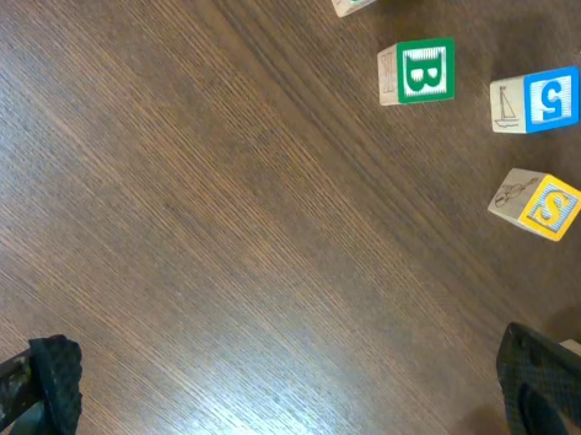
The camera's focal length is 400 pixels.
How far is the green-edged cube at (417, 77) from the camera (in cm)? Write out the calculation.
Actual span ≈ 3.0 cm
Edges: (415, 41), (419, 102)
Span in the image = sqrt((419 - 415)^2 + (102 - 41)^2) = 61 px
Depth = focal length * actual span / span in the image = 400 * 3.0 / 61 = 19.7 cm
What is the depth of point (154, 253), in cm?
24.7
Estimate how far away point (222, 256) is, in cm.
25.0
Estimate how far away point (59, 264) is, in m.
0.24
